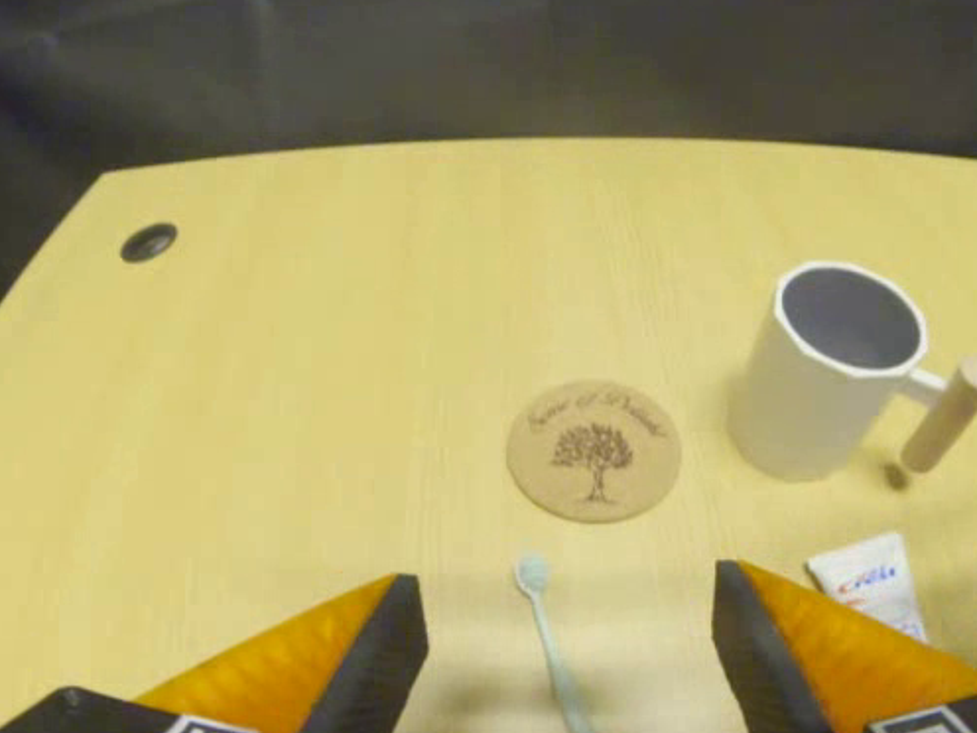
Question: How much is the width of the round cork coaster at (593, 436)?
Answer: About 9.3cm

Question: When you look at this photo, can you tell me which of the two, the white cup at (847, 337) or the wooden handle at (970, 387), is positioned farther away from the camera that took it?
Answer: The white cup

